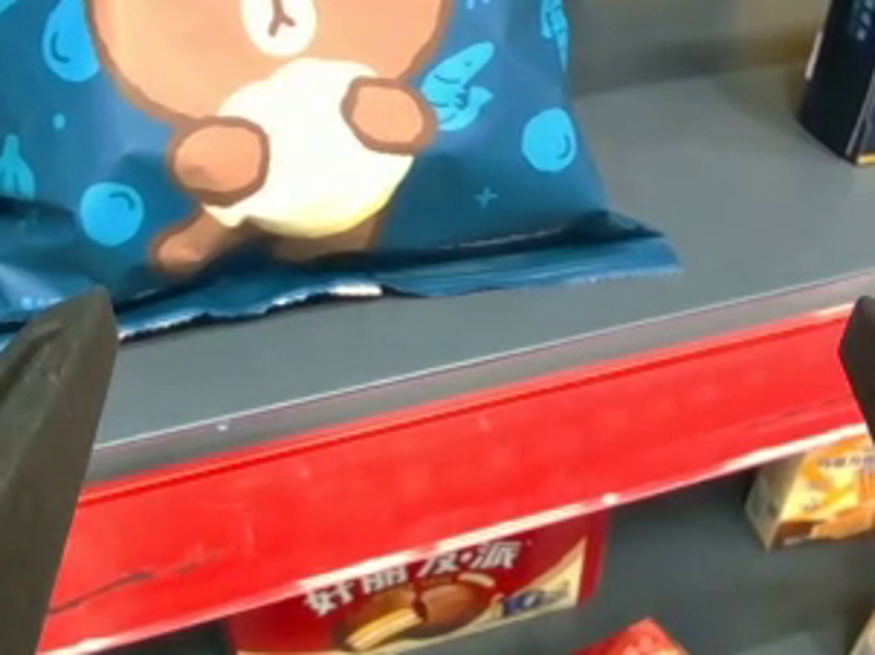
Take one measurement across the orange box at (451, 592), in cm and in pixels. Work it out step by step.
Real span ≈ 25.6 cm
Endpoints: (236, 650), (600, 553)
Apparent span = sqrt((600 - 236)^2 + (650 - 553)^2) = 377 px
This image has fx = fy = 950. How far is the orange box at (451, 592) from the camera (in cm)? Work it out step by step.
Distance = focal length * real span / apparent span = 950 * 25.6 / 377 = 64.5 cm
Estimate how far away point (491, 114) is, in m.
0.252
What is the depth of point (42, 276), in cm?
23.5
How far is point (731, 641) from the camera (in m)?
0.677
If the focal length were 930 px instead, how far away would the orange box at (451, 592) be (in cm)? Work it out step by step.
Distance = focal length * real span / apparent span = 930 * 25.6 / 377 = 63.2 cm
